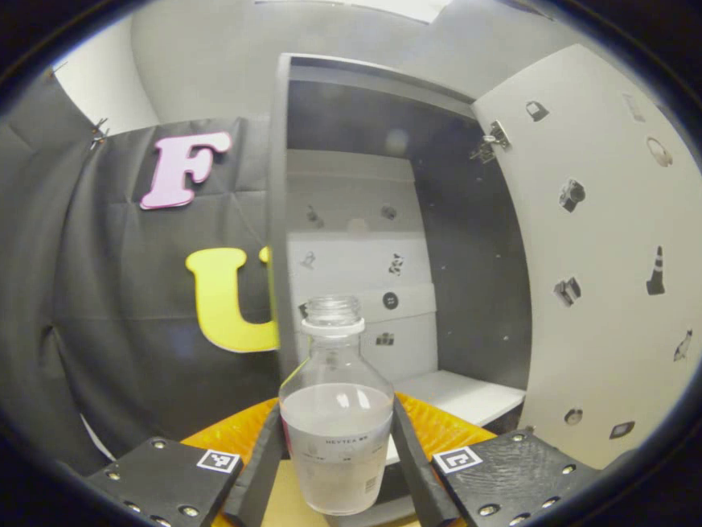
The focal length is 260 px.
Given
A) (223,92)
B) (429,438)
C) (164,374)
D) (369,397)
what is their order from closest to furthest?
(429,438) → (369,397) → (164,374) → (223,92)

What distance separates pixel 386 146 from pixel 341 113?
19.0 centimetres

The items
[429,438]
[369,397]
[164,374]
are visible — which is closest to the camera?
[429,438]

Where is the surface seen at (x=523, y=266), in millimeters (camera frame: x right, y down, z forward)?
(284, 4, 354)

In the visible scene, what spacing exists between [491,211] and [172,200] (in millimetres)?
841

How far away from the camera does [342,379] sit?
107 mm

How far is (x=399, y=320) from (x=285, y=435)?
0.479m

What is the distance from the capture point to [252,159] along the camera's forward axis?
759 millimetres

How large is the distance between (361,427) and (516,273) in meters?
0.395

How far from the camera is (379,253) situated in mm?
578

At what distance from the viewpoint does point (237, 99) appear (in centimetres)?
147.0

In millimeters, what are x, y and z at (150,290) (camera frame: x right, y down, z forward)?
(-541, 82, 537)

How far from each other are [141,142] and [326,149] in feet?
2.451

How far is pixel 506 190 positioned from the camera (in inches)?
14.58

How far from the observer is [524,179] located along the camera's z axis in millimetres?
320

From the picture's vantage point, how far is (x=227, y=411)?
0.528 metres

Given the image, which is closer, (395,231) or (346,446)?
(346,446)

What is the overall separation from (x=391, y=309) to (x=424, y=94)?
0.500m

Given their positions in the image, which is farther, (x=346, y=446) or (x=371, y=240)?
(x=371, y=240)

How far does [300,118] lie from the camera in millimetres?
397

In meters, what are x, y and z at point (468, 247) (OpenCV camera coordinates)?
(0.241, -0.038, 0.486)

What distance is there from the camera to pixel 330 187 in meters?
0.573

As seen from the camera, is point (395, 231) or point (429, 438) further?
point (395, 231)
